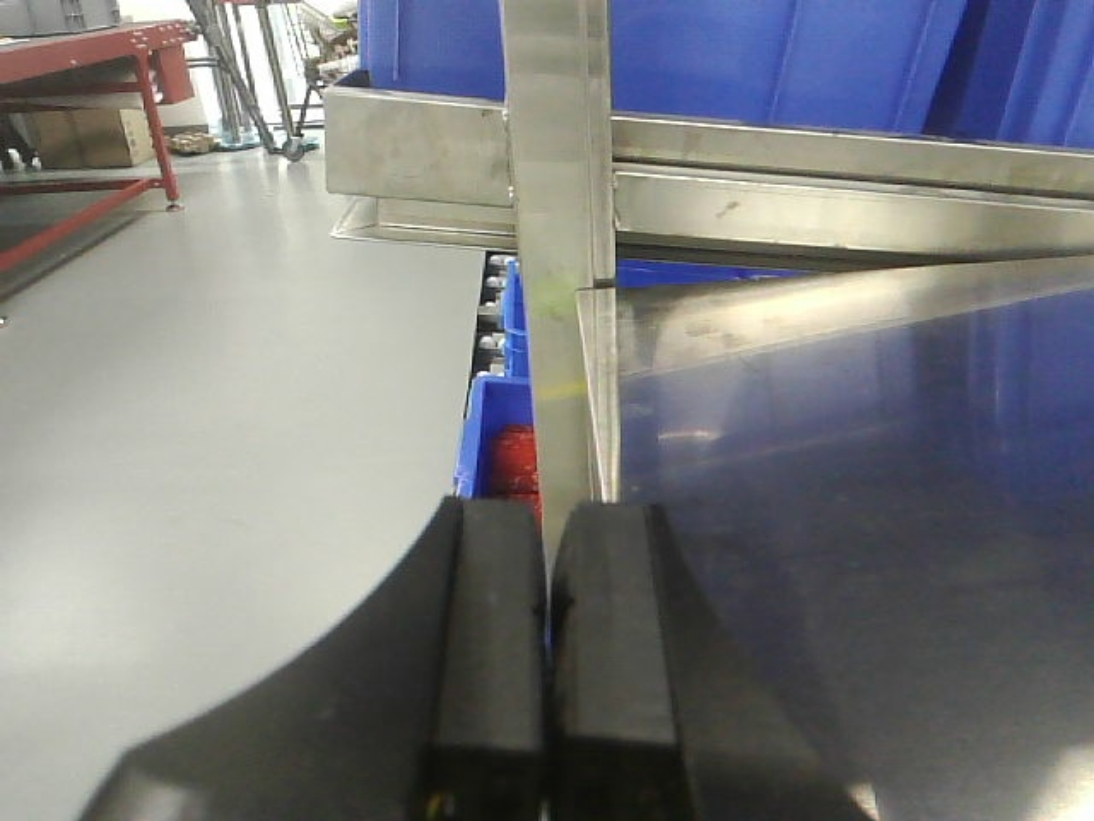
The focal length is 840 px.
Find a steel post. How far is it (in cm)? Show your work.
Location: (556, 257)
Opposite edges: (524, 278), (614, 275)
Span in the image = sqrt((614 - 524)^2 + (278 - 275)^2) = 90 px
Actual span ≈ 6.1 cm
Distance from the camera = focal length * actual span / span in the image = 840 * 6.1 / 90 = 56.9 cm
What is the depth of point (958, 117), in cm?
70.9
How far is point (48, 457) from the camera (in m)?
1.795
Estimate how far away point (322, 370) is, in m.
2.192
